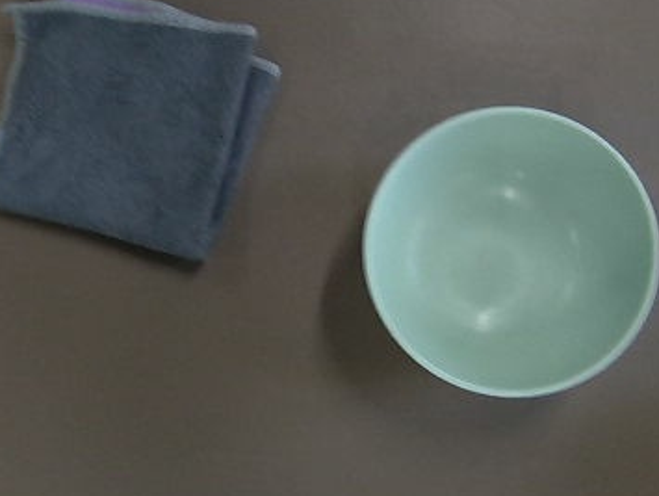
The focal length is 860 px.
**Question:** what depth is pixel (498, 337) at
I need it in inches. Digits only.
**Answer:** 17.3

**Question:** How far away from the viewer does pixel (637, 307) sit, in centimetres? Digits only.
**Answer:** 41.8

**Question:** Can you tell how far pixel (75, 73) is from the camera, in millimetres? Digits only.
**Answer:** 451

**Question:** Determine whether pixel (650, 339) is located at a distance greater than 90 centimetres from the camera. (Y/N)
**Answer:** N.

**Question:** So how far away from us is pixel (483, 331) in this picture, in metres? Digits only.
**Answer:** 0.441

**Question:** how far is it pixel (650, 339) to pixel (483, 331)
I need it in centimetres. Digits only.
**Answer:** 8.8

